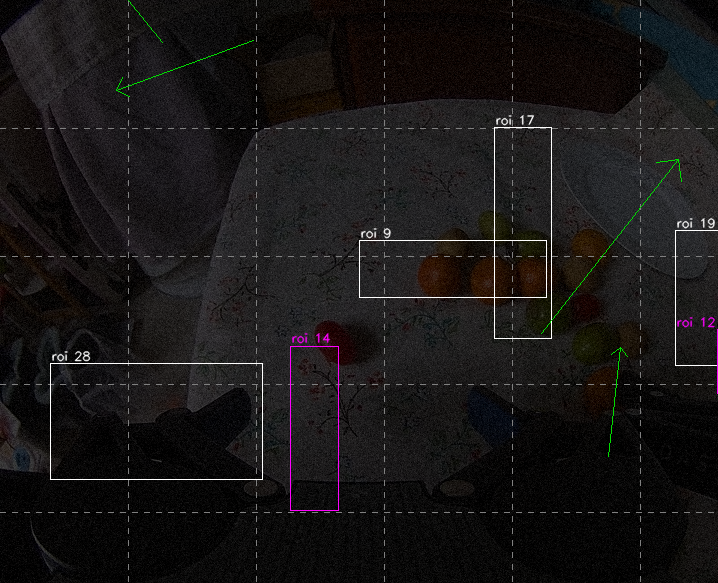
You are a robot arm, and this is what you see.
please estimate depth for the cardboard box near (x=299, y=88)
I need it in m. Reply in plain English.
The cardboard box near (x=299, y=88) sits about 0.441 metres away.
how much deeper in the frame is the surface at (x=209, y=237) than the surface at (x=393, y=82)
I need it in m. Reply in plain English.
About 0.228 metres.
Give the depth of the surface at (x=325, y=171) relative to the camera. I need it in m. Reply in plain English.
Roughly 0.317 metres.
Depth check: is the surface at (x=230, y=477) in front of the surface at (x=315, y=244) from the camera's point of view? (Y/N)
Y
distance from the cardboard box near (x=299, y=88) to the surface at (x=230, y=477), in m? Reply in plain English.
Roughly 0.546 metres.
